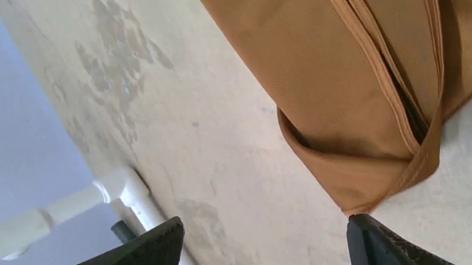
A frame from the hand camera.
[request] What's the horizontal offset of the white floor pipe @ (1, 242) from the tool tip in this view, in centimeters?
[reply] 27.0 centimeters left.
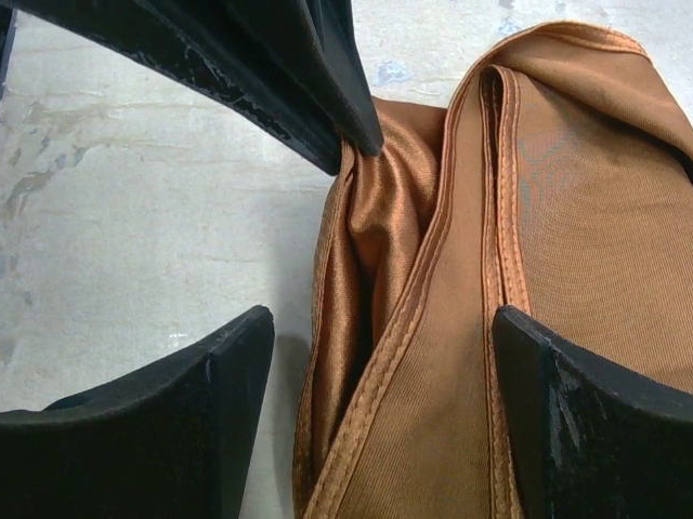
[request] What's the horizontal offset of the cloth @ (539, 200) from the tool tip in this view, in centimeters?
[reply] 5.6 centimeters right.
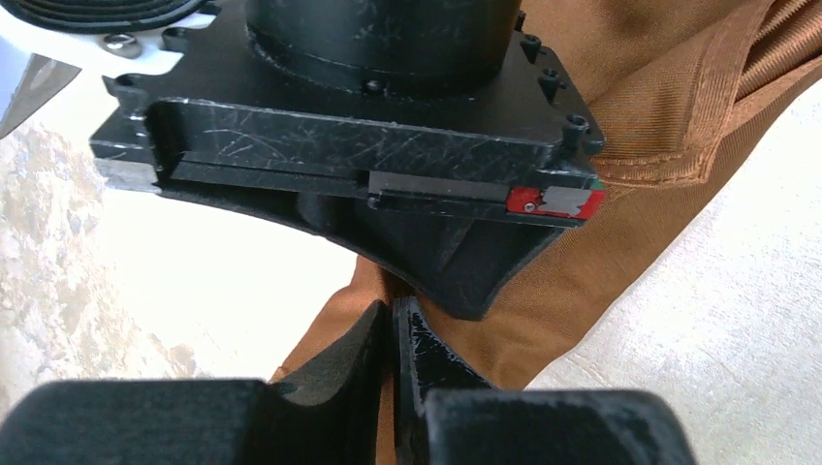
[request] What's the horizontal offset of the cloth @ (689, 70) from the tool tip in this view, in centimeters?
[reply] 7.3 centimeters right.
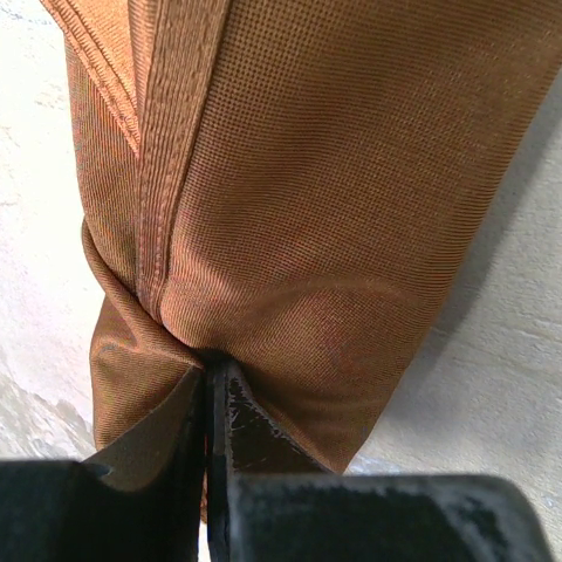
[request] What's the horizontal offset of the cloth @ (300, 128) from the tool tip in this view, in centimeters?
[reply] 1.7 centimeters right.
